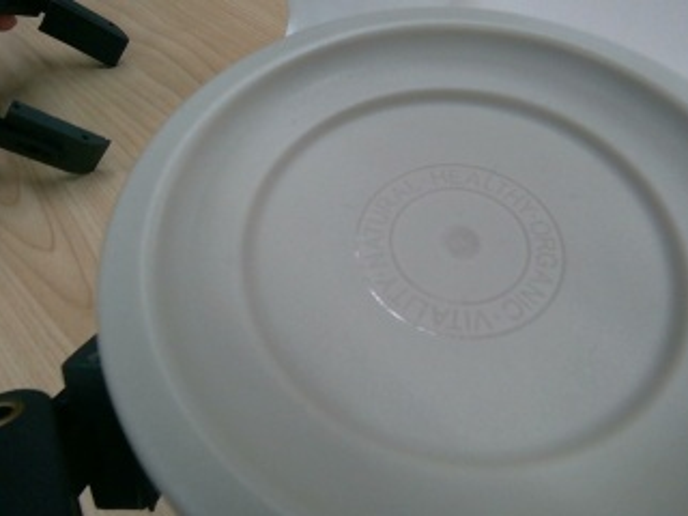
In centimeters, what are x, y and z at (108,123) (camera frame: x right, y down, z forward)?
(-12.9, -7.4, 26.9)

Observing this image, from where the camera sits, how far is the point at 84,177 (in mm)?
245

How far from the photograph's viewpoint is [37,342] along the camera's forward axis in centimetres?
19.2

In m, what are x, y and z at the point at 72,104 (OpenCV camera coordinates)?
(-0.156, -0.089, 0.282)

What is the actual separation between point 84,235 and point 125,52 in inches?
5.98

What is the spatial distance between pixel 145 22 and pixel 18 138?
0.16 meters

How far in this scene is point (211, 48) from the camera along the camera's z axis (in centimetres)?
30.8

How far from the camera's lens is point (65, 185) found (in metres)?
0.24

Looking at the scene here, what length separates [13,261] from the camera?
0.22 meters

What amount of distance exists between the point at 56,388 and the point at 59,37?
21.1 centimetres

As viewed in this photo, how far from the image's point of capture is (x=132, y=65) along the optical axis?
30.2 centimetres

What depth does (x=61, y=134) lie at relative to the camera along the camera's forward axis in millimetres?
220

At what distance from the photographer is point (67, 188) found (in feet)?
0.79

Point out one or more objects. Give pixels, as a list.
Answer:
- dish (454, 248)
